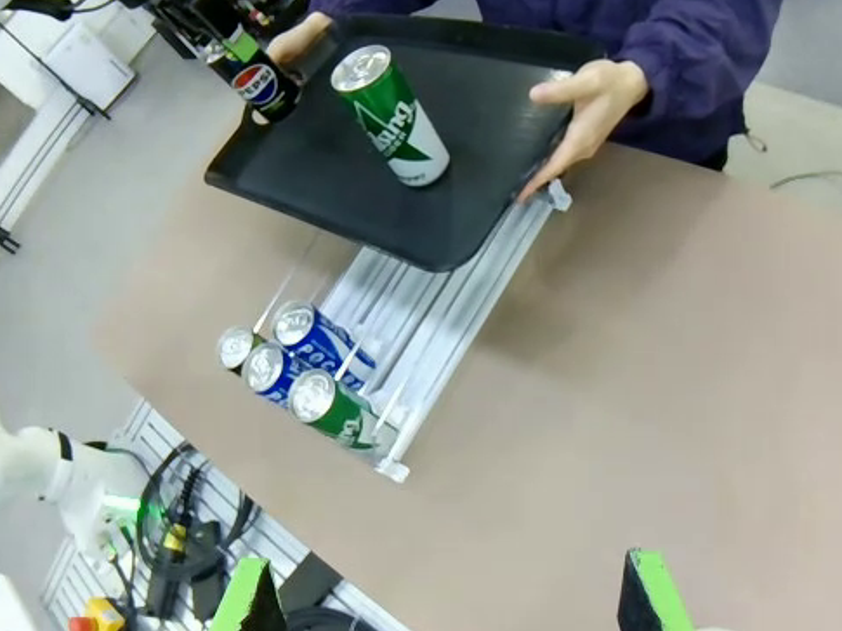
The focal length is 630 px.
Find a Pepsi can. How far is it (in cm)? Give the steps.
Location: (273, 369)
Edge pixels: (259, 393), (285, 350)
Apparent size = √((285 - 259)² + (393 - 350)²) = 50 px
Real size ≈ 5.0 cm
Distance = focal length × real size / apparent size = 630 × 5.0 / 50 = 63.0 cm
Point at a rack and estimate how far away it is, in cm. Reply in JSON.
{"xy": [415, 318], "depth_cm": 72.7}
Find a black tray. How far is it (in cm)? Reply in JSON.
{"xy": [311, 166], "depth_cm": 64.6}
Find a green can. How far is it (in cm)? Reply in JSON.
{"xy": [391, 117], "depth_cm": 49.8}
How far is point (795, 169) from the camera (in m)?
1.59
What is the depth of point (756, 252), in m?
0.61
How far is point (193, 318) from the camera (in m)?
0.89
